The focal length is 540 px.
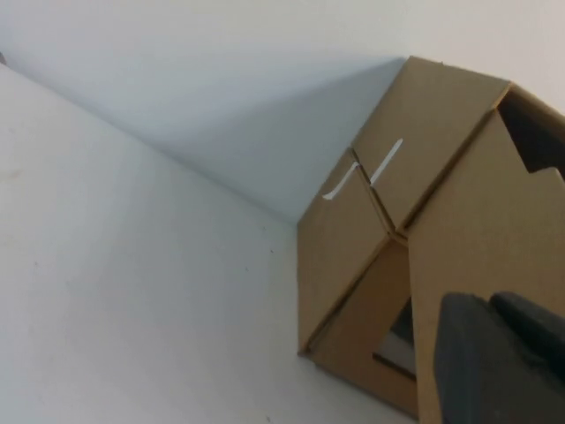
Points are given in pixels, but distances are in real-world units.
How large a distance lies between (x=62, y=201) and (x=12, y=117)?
0.167 metres

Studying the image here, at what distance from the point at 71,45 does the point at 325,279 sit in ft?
1.537

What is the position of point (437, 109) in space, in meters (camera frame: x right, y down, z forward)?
(0.147, -0.099, 0.499)

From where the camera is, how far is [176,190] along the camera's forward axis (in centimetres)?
66.2

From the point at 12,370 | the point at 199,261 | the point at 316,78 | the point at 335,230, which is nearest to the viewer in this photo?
the point at 12,370

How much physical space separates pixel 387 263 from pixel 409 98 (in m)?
0.237

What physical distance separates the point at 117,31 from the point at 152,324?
0.453 meters

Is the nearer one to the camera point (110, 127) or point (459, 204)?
point (459, 204)

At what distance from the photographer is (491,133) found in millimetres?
376

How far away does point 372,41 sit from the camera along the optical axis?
0.689m

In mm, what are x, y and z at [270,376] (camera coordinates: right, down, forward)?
(-7, 127, 430)

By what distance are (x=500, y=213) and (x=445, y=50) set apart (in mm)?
447

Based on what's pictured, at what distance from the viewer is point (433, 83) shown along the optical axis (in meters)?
0.549

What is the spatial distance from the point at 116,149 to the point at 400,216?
0.390 metres

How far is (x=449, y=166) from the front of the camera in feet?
1.365

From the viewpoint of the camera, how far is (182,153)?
75.3 cm

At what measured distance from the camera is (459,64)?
2.288ft

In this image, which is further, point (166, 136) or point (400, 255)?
point (166, 136)

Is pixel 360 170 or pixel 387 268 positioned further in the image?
pixel 360 170

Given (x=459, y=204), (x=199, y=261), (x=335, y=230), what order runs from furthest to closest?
(x=335, y=230), (x=199, y=261), (x=459, y=204)

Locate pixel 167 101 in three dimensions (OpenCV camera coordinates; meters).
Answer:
(-0.151, -0.157, 0.729)

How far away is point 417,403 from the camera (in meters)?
0.479

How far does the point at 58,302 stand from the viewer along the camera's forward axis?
0.376 meters
